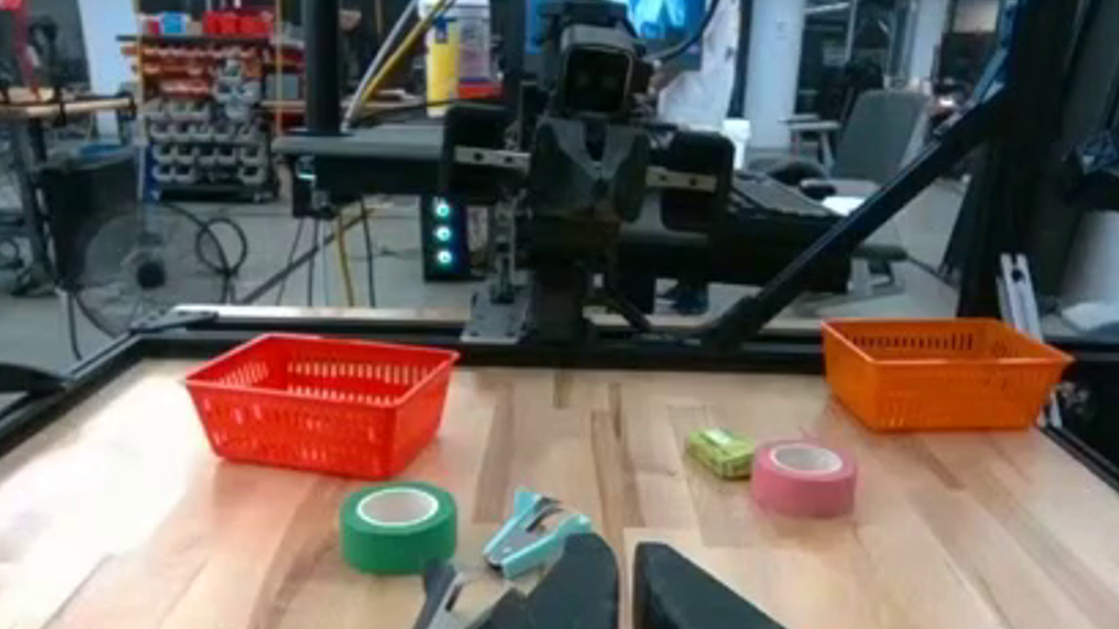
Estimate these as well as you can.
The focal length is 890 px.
Operator: So the gripper opens to 9.4 centimeters. Is the red roll at (x=805, y=474) too wide for it? Write 1 for yes and 0 for no.
Robot: 0
Operator: For the red roll at (x=805, y=474) to end up at the teal staple remover at (x=521, y=551), does it shift right or left?
Robot: Left
